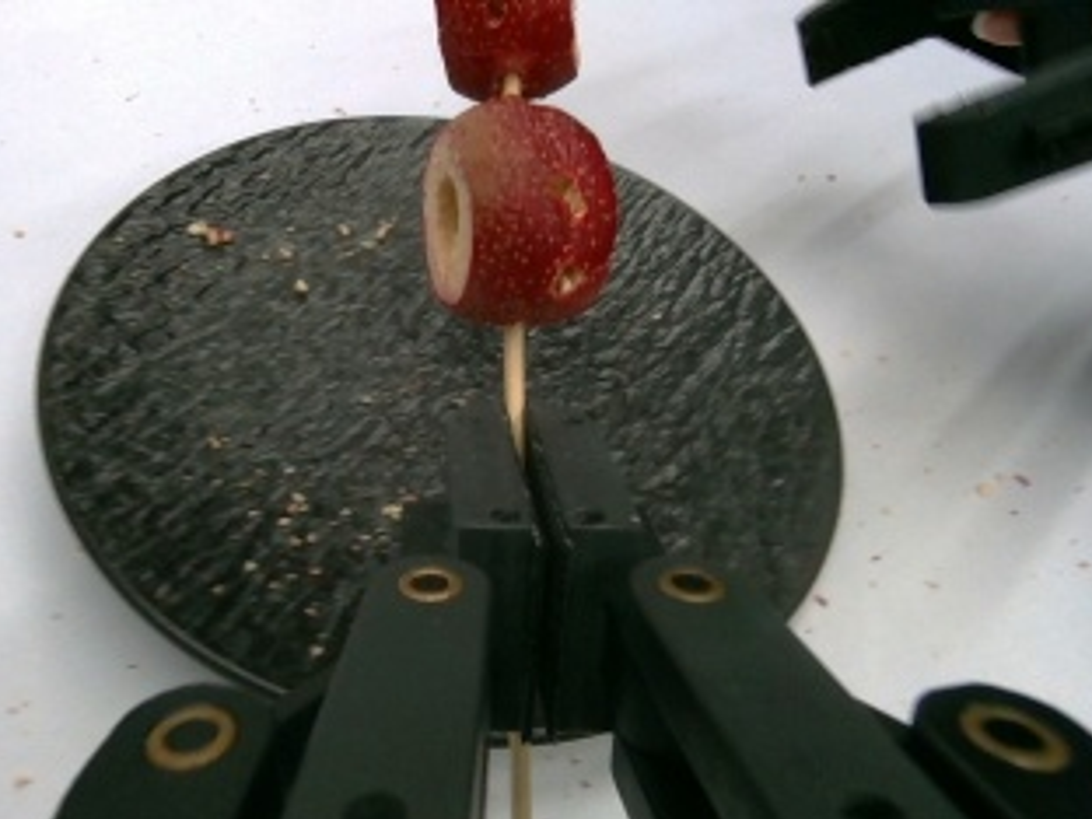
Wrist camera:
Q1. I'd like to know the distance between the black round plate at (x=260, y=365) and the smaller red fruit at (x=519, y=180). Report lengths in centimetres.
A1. About 13.6 cm.

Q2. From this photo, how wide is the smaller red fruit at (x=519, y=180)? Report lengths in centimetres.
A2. About 2.3 cm.

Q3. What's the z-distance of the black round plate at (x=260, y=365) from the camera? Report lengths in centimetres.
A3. About 20.4 cm.

